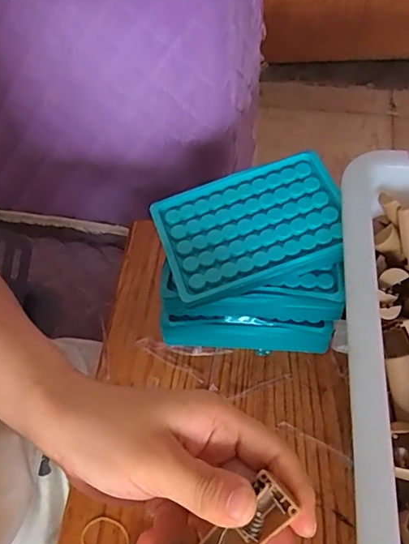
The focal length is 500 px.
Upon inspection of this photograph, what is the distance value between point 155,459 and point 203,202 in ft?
0.721

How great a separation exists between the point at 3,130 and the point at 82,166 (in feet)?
0.273

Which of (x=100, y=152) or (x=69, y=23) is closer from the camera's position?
(x=69, y=23)

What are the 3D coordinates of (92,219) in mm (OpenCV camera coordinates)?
(-130, -59, 591)

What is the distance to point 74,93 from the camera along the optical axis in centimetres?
47.6

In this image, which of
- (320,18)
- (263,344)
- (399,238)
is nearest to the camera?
(399,238)

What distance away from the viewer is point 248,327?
38.3 centimetres

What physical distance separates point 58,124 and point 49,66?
5.8 centimetres

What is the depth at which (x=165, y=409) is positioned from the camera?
218 mm

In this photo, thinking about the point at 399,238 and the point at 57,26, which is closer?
the point at 399,238

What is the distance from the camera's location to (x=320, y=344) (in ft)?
1.263

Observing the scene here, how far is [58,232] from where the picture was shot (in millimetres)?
615

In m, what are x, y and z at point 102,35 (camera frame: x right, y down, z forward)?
(-0.085, -0.196, 0.433)

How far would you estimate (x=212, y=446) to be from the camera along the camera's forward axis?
0.710 ft

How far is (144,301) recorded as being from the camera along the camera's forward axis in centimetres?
43.5

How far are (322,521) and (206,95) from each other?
0.359 m

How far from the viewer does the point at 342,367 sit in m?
0.392

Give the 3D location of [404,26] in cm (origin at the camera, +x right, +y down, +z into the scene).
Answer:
(55.7, -67.7, 142.9)

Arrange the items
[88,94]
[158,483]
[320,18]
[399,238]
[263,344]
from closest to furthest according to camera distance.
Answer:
[158,483] → [399,238] → [263,344] → [88,94] → [320,18]

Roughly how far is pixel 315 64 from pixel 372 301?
144.2 cm

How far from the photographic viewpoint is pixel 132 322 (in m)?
0.425

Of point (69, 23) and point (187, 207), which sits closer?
point (187, 207)

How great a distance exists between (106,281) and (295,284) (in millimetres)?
265
